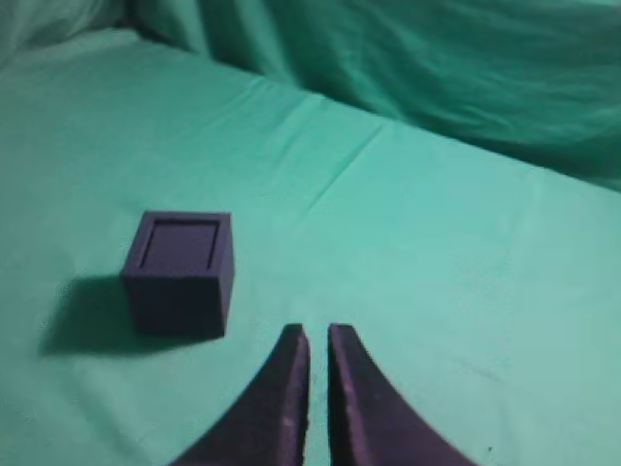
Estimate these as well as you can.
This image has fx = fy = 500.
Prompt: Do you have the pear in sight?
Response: no

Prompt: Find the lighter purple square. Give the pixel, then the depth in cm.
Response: 180,246, 45.9 cm

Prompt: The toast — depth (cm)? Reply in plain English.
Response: This photo doesn't show any toast.

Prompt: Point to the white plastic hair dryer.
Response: I'd need a view that shows the white plastic hair dryer, and this one doesn't.

